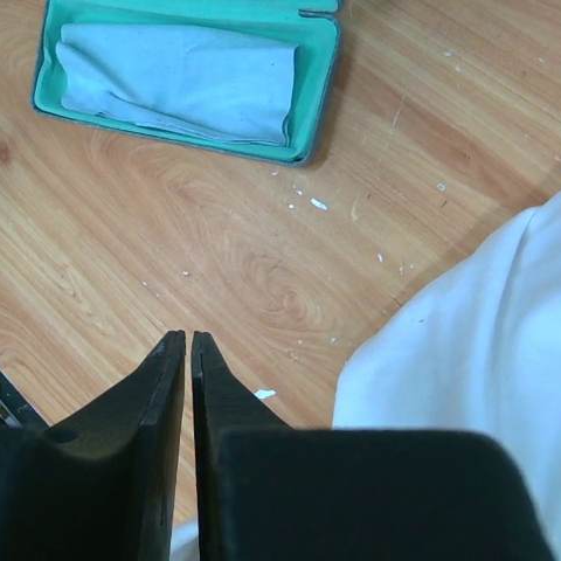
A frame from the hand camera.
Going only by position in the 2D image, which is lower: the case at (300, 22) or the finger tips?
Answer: The finger tips are lower in the 2D image.
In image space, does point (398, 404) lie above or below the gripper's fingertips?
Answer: In the picture, point (398, 404) is below the gripper's fingertips.
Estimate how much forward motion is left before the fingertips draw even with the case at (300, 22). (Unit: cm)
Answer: 14.8 cm forward.
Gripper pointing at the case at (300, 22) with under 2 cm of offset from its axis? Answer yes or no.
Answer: no
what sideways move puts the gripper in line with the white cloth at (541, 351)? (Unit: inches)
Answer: Probably 4.3 in right.
